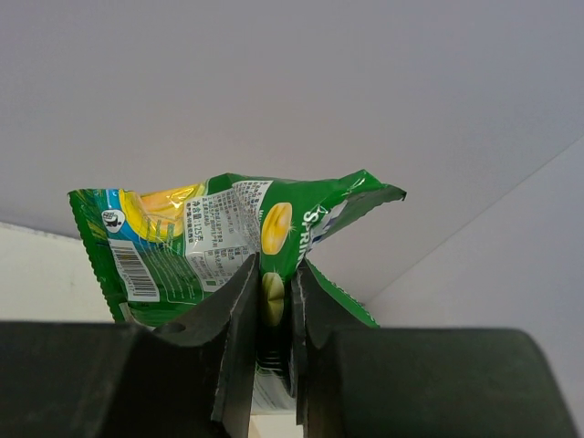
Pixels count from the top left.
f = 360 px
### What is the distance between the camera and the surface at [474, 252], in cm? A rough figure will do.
51 cm

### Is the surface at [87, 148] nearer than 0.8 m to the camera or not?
yes

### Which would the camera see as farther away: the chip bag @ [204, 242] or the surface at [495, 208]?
the surface at [495, 208]

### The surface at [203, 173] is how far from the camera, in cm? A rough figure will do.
45 cm

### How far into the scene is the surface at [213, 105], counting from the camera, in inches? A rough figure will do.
15 in

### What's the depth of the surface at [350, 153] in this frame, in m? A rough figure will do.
0.43 m

